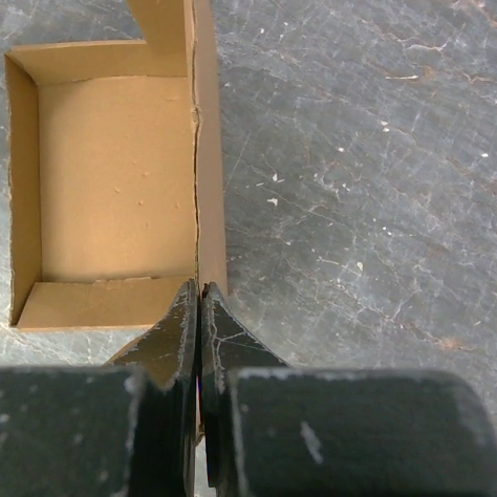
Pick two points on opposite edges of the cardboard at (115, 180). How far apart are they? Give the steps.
Real span: about 25.7 cm
Opposite edges: (113, 41), (118, 327)
Apparent span = sqrt((118 - 113)^2 + (327 - 41)^2) = 286 px
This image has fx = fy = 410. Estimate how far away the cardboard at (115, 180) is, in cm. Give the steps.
Depth = focal length * real span / apparent span = 410 * 25.7 / 286 = 36.8 cm
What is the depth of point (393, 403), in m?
0.032
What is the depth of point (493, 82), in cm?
42.8
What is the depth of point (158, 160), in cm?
40.8
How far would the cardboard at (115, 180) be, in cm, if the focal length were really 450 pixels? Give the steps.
Depth = focal length * real span / apparent span = 450 * 25.7 / 286 = 40.4 cm
